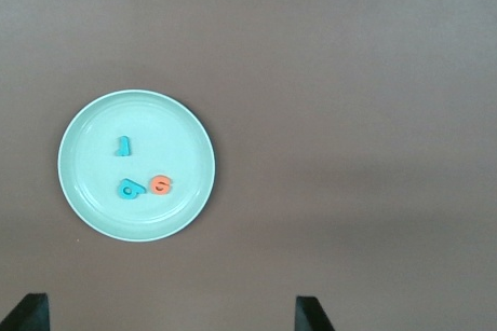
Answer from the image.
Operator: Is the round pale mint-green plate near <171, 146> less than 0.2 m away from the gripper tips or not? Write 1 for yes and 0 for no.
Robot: 0
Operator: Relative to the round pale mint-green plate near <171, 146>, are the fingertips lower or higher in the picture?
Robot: lower
